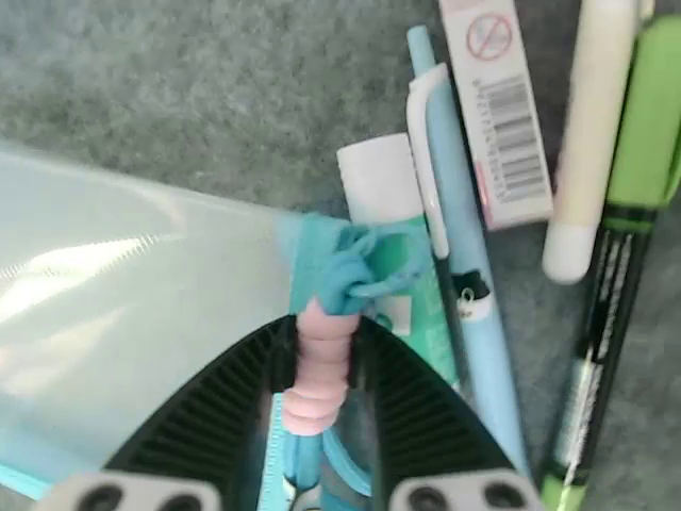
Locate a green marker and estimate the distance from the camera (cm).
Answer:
(629, 213), 12.4 cm

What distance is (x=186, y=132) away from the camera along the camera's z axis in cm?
16.7

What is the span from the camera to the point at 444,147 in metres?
0.137

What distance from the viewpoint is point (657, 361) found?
132 mm

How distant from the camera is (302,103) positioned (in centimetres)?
15.3

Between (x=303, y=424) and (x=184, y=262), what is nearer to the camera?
(x=303, y=424)

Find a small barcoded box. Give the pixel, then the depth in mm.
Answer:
[505, 105], 126 mm

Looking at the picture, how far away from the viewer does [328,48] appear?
0.485 feet

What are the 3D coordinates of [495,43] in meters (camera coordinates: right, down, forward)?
(0.038, -0.055, 0.125)

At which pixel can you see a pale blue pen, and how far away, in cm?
(463,276), 13.7 cm

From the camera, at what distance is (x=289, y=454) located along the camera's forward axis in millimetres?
133

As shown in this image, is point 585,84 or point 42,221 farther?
point 42,221

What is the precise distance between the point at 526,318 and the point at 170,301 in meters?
0.124

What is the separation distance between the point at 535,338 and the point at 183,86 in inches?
5.51

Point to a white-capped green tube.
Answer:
(400,266)

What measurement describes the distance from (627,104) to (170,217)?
14.6cm

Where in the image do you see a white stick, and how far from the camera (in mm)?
(596, 128), 123 mm

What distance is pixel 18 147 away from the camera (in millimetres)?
190

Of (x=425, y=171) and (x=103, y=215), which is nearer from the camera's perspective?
(x=425, y=171)

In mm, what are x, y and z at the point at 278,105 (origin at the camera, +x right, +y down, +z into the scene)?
(-23, -48, 155)

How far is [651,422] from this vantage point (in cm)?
13.4

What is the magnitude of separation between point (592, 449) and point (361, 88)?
0.407 ft
